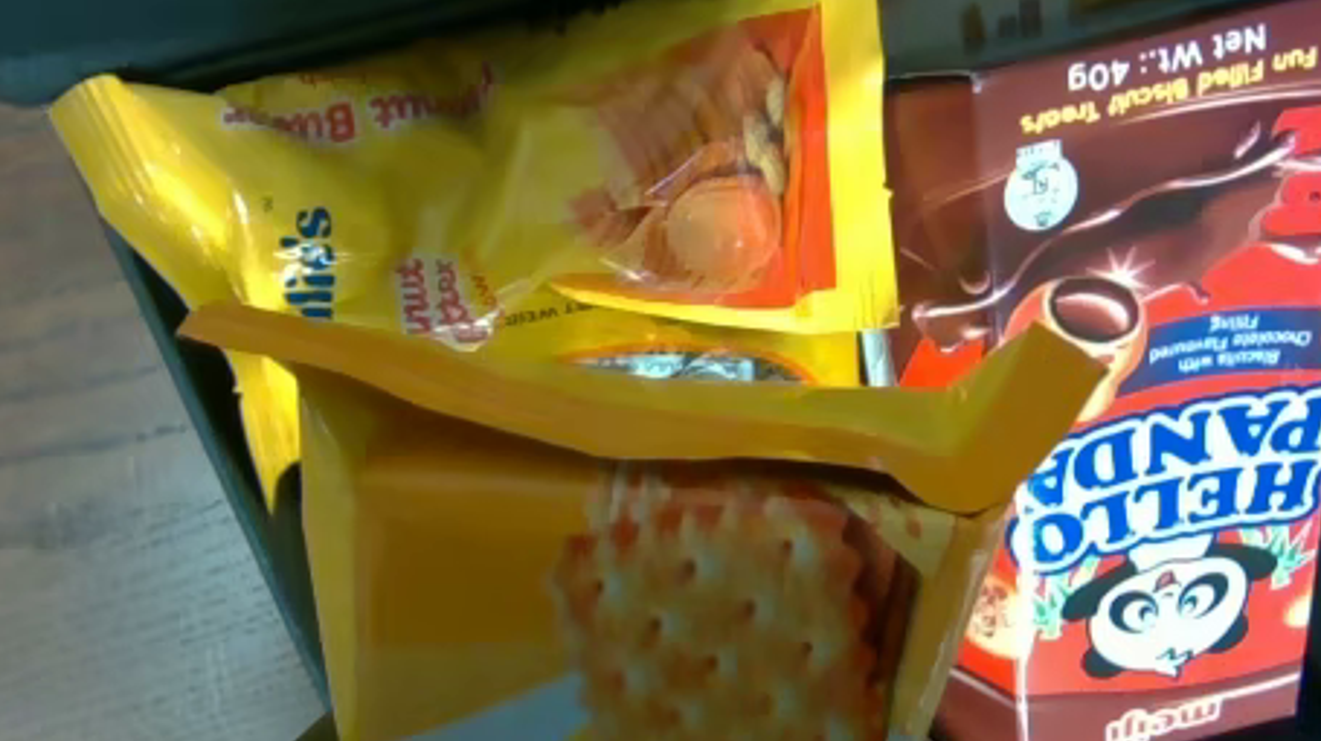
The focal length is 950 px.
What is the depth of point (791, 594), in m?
0.06
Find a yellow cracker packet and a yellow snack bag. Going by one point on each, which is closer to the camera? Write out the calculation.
Yellow cracker packet: pixel (645, 571), depth ≈ 6.4 cm
Yellow snack bag: pixel (465, 187), depth ≈ 12.8 cm
Comparison: 6.4 < 12.8
Answer: yellow cracker packet
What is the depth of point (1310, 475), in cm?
16.5
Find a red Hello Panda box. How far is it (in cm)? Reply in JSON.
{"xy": [1116, 172], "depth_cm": 14.3}
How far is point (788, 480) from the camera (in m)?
0.06
